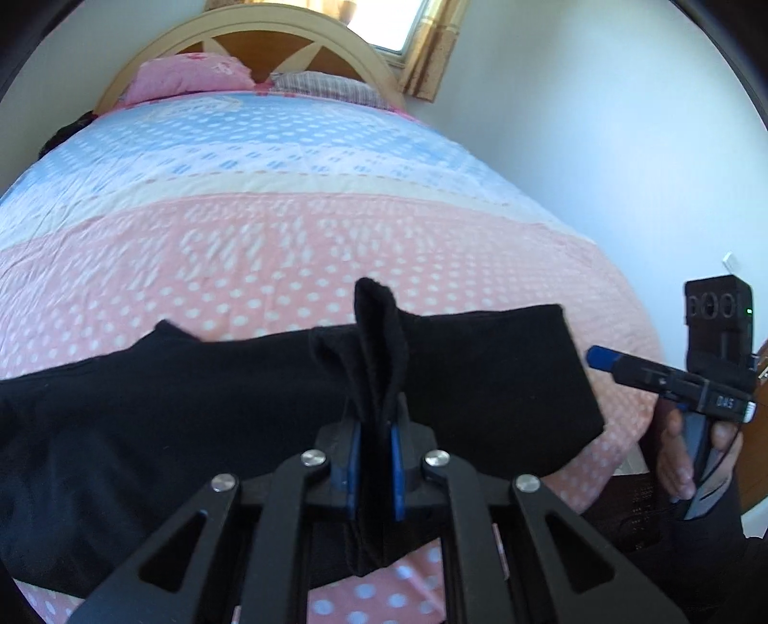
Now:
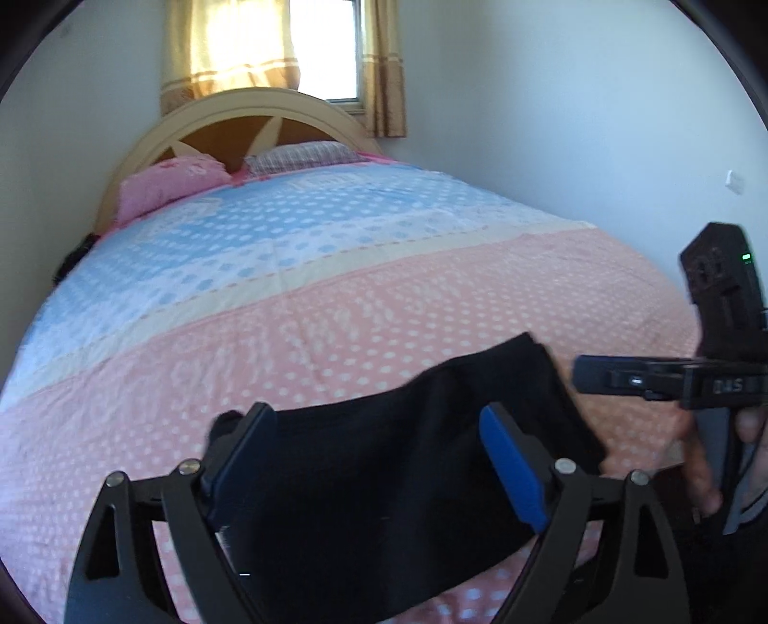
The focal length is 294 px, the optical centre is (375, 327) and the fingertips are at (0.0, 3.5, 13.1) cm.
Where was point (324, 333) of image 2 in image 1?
[367, 239]
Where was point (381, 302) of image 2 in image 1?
[422, 230]
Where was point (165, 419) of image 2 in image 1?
[166, 288]
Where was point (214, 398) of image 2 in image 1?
[236, 272]
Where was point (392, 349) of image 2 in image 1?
[437, 273]
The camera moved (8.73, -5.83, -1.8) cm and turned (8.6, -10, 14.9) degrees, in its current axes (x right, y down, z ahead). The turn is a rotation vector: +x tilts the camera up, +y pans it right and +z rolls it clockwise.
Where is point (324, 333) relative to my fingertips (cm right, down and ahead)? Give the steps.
In image 1: (367, 239)
Lens distortion: small
Without the rotation = (367, 239) rotated by (-8.6, 10, -14.9) degrees = (401, 283)
Parallax in x = 401 - 324 = 77 px
Pixels from centre = 401 - 375 = 26 px
Depth = (focal length * move right - pixels from centre * move ahead) / parallax = (294 * 8.73 - 26 * (-1.8)) / 77 = (2566.62 - (-46.8)) / 77 = 2613.42 / 77 = 33.9 cm
Right of the camera = (x - centre x) * depth / focal length = (324 - 375) * 33.9 / 294 = -5.9 cm
Down from the camera = (y - centre y) * depth / focal length = (333 - 327) * 33.9 / 294 = 0.7 cm
From the fingertips = (right, down, depth) - fingertips = (-5.9, 0.7, 33.9) - (0.0, 3.5, 13.1) = (-5.9, -2.8, 20.8) cm
Is that point where the fingertips would close? no
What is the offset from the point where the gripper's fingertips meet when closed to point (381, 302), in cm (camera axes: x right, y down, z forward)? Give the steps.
In image 1: (422, 230)
Lens distortion: small
Without the rotation = (422, 230) rotated by (-8.6, 10, -14.9) degrees = (452, 259)
Parallax in x = 452 - 381 = 71 px
Pixels from centre = 452 - 375 = 77 px
Depth = (focal length * move right - pixels from centre * move ahead) / parallax = (294 * 8.73 - 77 * (-1.8)) / 71 = (2566.62 - (-138.6)) / 71 = 2705.22 / 71 = 38.1 cm
Right of the camera = (x - centre x) * depth / focal length = (381 - 375) * 38.1 / 294 = 0.8 cm
Down from the camera = (y - centre y) * depth / focal length = (302 - 327) * 38.1 / 294 = -3.2 cm
From the fingertips = (right, down, depth) - fingertips = (0.8, -3.2, 38.1) - (0.0, 3.5, 13.1) = (0.8, -6.7, 25.0) cm
Is that point where the fingertips would close? no
